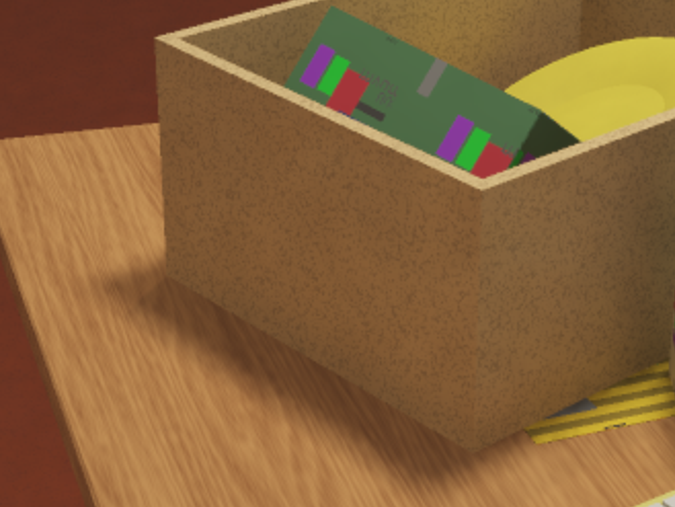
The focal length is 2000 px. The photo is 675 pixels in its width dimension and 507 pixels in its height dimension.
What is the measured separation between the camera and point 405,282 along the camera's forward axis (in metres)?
1.174

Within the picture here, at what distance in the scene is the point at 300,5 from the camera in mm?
1357

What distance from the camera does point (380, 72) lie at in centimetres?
127.8

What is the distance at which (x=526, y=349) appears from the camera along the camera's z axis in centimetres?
117.1

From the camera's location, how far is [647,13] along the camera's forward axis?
1.495 meters

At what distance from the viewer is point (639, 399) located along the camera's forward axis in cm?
122.6
